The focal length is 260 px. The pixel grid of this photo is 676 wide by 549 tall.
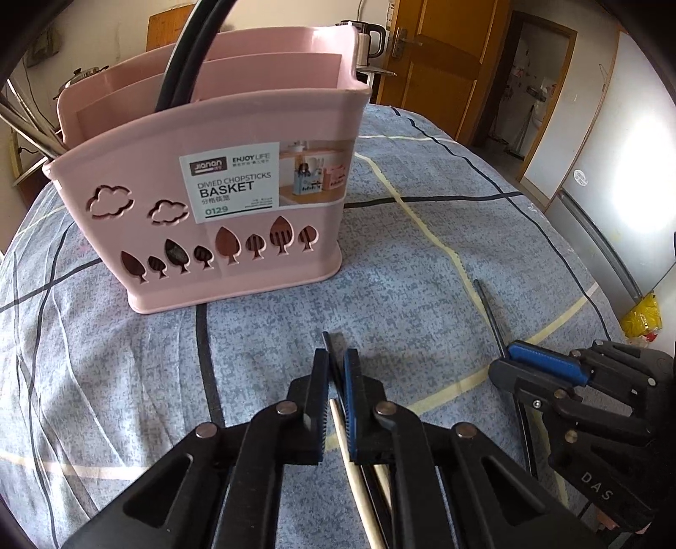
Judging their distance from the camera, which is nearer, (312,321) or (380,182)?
(312,321)

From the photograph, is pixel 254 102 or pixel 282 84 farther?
pixel 282 84

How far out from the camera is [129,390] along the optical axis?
0.099m

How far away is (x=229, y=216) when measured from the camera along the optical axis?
0.343 ft

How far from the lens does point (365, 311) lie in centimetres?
14.5

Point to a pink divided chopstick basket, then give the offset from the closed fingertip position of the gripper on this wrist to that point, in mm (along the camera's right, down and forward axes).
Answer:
(220, 203), offset (-47, -71, -33)

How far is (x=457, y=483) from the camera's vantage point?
1.97 inches

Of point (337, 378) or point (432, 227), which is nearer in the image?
point (337, 378)

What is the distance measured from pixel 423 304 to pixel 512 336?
70 mm

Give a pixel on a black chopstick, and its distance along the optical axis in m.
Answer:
[328,344], 0.129 m

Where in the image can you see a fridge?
[613, 169]

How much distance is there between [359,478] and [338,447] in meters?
0.018

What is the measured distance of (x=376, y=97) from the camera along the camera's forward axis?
1.028 meters

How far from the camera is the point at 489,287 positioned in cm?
16.3

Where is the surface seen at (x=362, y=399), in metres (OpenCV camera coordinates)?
(0.010, 0.038, 0.085)

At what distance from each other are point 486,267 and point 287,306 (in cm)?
14.8

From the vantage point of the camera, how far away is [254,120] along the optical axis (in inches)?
2.84

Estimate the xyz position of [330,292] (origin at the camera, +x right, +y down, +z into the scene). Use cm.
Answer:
(-0.2, 0.1, 14.9)

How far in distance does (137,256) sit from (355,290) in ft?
0.405

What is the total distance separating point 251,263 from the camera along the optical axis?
0.134 m
